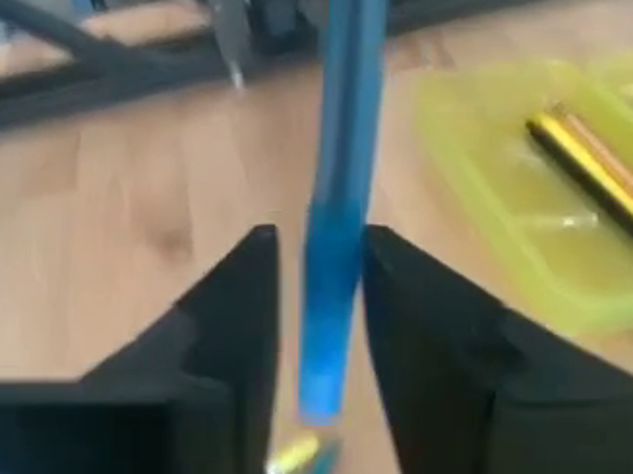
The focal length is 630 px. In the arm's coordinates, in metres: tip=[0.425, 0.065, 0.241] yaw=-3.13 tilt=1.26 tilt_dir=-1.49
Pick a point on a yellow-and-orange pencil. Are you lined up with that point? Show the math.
Yellow-and-orange pencil: at (616, 188)
Spot straight below the gripper: (326, 263)
Gap right in the image ≈ 0.181 m
Gap up in the image ≈ 0.244 m
Image right, in the arm's axes = (cos(yaw), sin(yaw)) = (cos(-3.13), sin(-3.13)) = (-1.000, -0.012)
Image up, in the arm's axes = (-sin(yaw), cos(yaw)) = (0.012, -1.000)
Move = gap right * image right + gap up * image up = 0.181 * (-1.000, -0.012) + 0.244 * (0.012, -1.000) = (-0.178, -0.246) m
New position = tip + move = (0.425, 0.065) + (-0.178, -0.246) = (0.247, -0.181) m
Distance to move = sqrt((-0.178)^2 + (-0.246)^2) = 0.304 m
Lined up (within 0.02 m)? 0.304 >= 0.02, so no
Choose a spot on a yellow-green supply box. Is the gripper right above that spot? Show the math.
Yellow-green supply box: at (577, 206)
Spot straight below the gripper: (326, 263)
Gap right in the image ≈ 0.155 m
Gap up in the image ≈ 0.239 m
Image right, in the arm's axes = (cos(yaw), sin(yaw)) = (cos(-3.13), sin(-3.13)) = (-1.000, -0.012)
Image up, in the arm's axes = (-sin(yaw), cos(yaw)) = (0.012, -1.000)
Move = gap right * image right + gap up * image up = 0.155 * (-1.000, -0.012) + 0.239 * (0.012, -1.000) = (-0.152, -0.241) m
New position = tip + move = (0.425, 0.065) + (-0.152, -0.241) = (0.273, -0.176) m
Distance to move = sqrt((-0.152)^2 + (-0.241)^2) = 0.285 m
Lined up (within 0.02 m)? 0.285 >= 0.02, so no
